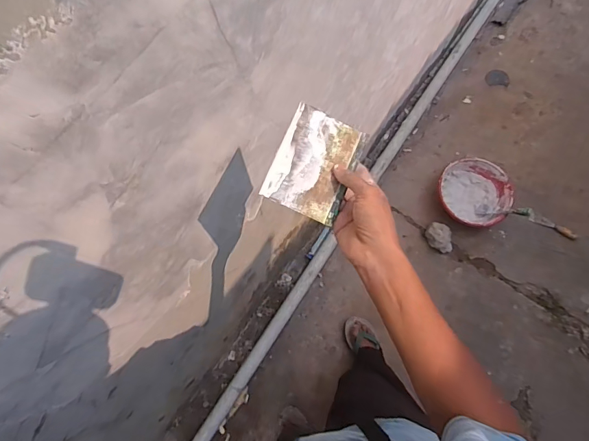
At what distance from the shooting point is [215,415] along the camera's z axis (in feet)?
4.21

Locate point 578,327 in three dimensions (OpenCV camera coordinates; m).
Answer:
(0.941, 0.356, 1.362)

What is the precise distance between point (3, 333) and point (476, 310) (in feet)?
4.40

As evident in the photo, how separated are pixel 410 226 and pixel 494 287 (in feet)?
1.15

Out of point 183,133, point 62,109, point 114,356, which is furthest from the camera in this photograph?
point 114,356

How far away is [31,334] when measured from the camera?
1.500 ft

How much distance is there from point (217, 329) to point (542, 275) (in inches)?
46.30

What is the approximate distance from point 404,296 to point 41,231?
350 mm

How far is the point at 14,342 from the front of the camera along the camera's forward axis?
0.44 meters

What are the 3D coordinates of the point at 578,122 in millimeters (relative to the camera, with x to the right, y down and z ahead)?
(1152, -397, 1669)

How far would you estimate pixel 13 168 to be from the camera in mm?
326

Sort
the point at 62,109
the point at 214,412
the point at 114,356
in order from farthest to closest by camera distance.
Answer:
the point at 214,412, the point at 114,356, the point at 62,109

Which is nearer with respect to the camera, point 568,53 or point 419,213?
point 419,213

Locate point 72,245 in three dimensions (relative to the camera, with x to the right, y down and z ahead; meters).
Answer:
(-0.233, 0.026, 0.432)

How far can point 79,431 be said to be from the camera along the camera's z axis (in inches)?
28.64

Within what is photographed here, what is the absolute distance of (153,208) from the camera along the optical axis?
1.703 feet

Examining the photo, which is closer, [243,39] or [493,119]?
[243,39]

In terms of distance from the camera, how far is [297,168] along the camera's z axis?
0.46 meters

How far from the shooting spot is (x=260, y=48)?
0.53 m

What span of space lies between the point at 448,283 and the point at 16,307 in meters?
1.30

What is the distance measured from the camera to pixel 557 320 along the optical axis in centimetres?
138.6

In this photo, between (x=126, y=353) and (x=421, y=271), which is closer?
(x=126, y=353)

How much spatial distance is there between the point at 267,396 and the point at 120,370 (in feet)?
2.42
